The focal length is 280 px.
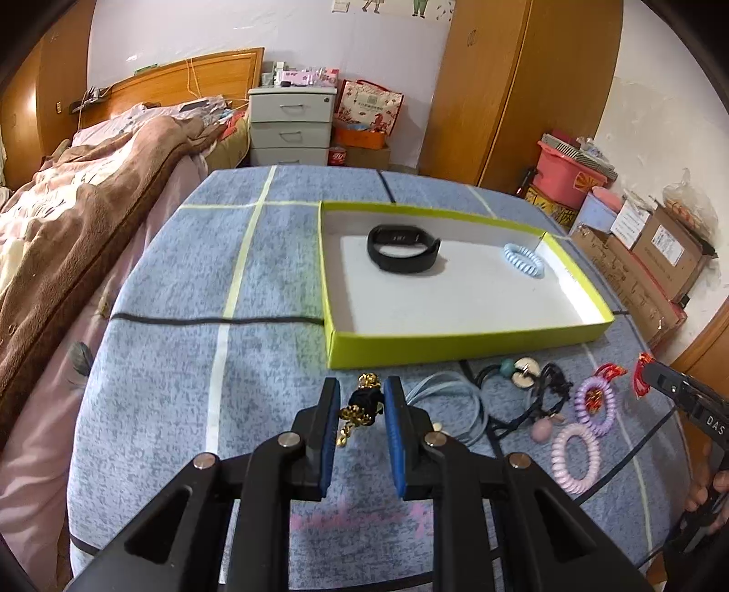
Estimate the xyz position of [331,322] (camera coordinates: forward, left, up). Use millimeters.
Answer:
(143, 15, -4)

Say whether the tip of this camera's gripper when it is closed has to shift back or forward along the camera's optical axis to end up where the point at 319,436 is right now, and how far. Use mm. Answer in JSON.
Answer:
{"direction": "back", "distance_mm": 54}

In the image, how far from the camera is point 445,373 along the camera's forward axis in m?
0.17

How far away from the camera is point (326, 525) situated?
10.3 centimetres

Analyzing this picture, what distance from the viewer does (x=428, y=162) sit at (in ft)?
4.86

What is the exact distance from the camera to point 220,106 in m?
1.02

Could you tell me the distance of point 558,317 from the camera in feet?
0.74

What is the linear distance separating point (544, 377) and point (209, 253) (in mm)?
281

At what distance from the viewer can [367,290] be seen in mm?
210

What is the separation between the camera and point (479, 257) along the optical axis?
26.8 centimetres

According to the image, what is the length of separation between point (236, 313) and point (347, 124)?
1540 millimetres

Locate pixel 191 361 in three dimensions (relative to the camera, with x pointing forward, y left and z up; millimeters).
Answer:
(145, 102, -29)

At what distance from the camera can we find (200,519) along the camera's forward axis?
41 mm

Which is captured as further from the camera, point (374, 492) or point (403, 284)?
point (403, 284)

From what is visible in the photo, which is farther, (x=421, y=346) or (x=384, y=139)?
(x=384, y=139)

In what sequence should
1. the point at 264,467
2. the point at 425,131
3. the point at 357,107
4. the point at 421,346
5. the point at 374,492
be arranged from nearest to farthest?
the point at 264,467 → the point at 374,492 → the point at 421,346 → the point at 357,107 → the point at 425,131

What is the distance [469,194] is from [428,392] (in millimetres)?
354

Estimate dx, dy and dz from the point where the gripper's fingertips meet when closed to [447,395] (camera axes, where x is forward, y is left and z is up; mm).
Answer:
(30, -54, -15)

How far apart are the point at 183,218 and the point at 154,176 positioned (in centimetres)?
39.8

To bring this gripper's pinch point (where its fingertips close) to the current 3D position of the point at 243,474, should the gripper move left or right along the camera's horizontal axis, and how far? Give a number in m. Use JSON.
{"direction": "left", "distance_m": 0.032}

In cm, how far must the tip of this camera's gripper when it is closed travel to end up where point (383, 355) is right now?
3.0

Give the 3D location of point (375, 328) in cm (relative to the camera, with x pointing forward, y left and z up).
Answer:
(18.6, -1.0, -1.0)

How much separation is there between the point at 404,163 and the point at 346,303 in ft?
5.96

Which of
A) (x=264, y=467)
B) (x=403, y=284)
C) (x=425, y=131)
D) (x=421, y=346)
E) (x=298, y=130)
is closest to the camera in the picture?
(x=264, y=467)

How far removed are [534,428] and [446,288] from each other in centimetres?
13.1

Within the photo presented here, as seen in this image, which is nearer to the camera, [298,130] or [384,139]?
[298,130]

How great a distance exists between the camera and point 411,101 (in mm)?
1348
